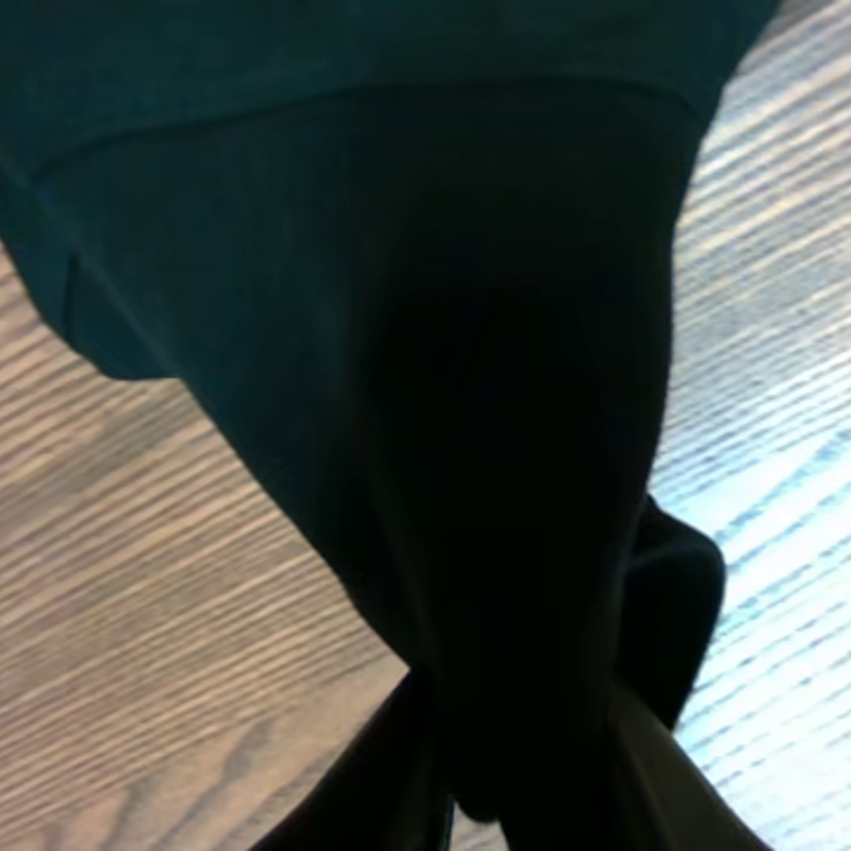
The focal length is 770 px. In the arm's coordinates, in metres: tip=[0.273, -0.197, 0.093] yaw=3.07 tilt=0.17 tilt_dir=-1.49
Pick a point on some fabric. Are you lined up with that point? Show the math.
Fabric: at (327, 199)
Where the gripper would land: (530, 449)
Gap right in the picture ≈ -0.046 m
Gap up in the picture ≈ 0.059 m
Picture right, in the arm's axes = (cos(yaw), sin(yaw)) = (cos(3.07), sin(3.07)) = (-0.997, 0.072)
Picture up, in the arm's axes = (-sin(yaw), cos(yaw)) = (-0.072, -0.997)
Move = gap right × picture right + gap up × picture up = -0.046 × (-0.997, 0.072) + 0.059 × (-0.072, -0.997) = (0.042, -0.062) m
Target = tip + move = (0.273, -0.197) + (0.042, -0.062) = (0.315, -0.259) m
Length of the move = √(0.042² + (-0.062)²) = 0.075 m
Lined up (within 0.02 m)? 0.075 ≥ 0.02, so no
